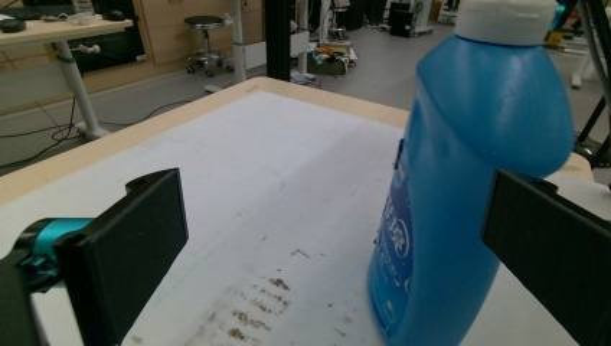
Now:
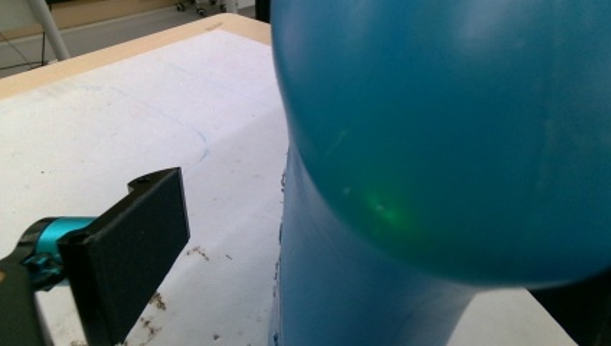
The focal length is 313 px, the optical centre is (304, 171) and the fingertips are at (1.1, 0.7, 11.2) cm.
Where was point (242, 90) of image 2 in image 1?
[296, 137]
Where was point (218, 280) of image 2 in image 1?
[320, 270]
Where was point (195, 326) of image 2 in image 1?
[313, 299]
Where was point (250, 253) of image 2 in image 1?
[338, 251]
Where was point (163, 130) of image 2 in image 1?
[245, 170]
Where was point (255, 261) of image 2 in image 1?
[344, 256]
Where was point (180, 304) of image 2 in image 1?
[299, 286]
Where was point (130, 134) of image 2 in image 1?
[220, 174]
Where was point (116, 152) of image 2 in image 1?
[214, 188]
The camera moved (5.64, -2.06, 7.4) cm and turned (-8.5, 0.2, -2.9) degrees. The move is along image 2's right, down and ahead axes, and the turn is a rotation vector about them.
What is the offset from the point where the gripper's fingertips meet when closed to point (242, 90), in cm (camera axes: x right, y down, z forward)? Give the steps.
Same point in image 1: (296, 137)
Lens distortion: small
Corrected for the turn = (296, 137) rotated by (8.5, -0.2, 2.9) degrees = (298, 88)
Parallax in x = 298 - 242 = 56 px
Pixels from centre = 298 - 304 = -6 px
Depth = (focal length × move right - pixels from centre × move ahead) / parallax = (313 × 5.64 - (-6) × 7.4) / 56 = (1765.32 - (-44.4)) / 56 = 1809.72 / 56 = 32.3 cm
Right of the camera ≈ -6.3 cm
Down from the camera ≈ -8.5 cm
From the fingertips = (right, down, depth) - fingertips = (-6.3, -8.5, 32.3) - (1.1, 0.7, 11.2) = (-7.4, -9.2, 21.1) cm
Between the fingers? no
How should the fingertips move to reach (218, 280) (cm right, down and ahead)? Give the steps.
Same point in image 1: (320, 270)
Lens distortion: small
Corrected for the turn = (320, 270) rotated by (8.5, -0.2, 2.9) degrees = (315, 221)
Parallax in x = 315 - 218 = 97 px
Pixels from centre = 315 - 304 = 11 px
Depth = (focal length × move right - pixels from centre × move ahead) / parallax = (313 × 5.64 - 11 × 7.4) / 97 = (1765.32 - 81.4) / 97 = 1683.92 / 97 = 17.4 cm
Right of the camera = (x - centre x) × depth / focal length = (218 - 304) × 17.4 / 313 = -4.8 cm
Down from the camera = (y - centre y) × depth / focal length = (280 - 171) × 17.4 / 313 = 6.1 cm
From the fingertips = (right, down, depth) - fingertips = (-4.8, 6.1, 17.4) - (1.1, 0.7, 11.2) = (-5.9, 5.4, 6.2) cm
Between the fingers? no
